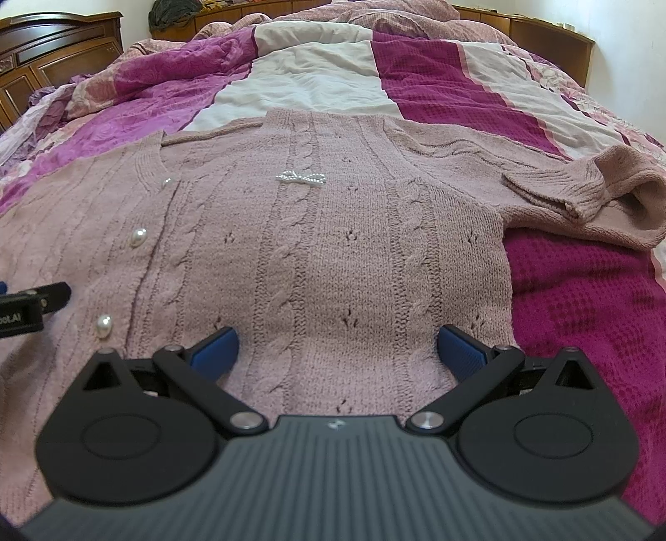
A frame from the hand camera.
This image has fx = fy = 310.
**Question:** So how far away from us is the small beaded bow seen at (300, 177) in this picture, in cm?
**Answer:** 21.1 cm.

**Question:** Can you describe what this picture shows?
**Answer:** A two-fingered gripper faces a pink knitted cardigan with pearly buttons, spread out on a bed with magenta and white covers.

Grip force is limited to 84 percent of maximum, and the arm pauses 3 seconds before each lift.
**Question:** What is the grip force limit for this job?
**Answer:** The grip force limit is 84 percent of maximum.

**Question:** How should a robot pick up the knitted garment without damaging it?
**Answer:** Grip a thick fold of the fabric gently and lift slowly so the knit doesn't snag or stretch.

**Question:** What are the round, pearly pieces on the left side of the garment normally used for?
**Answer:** They are buttons, used to fasten the front of the garment.

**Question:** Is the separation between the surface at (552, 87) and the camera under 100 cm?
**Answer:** Yes.

